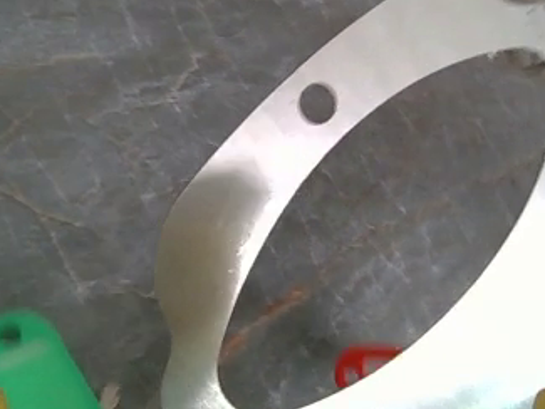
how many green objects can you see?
There is one green object.

Is it the spot at 44,393 or the spot at 232,119 that's farther from the camera?
The spot at 232,119.

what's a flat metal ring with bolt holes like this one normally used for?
Sealing or spacing bolted parts

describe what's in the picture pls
A flat, shiny metal ring-like part with holes lies on a grey, marble-patterned surface, with a green object at the lower left and part of a red object visible through its opening.

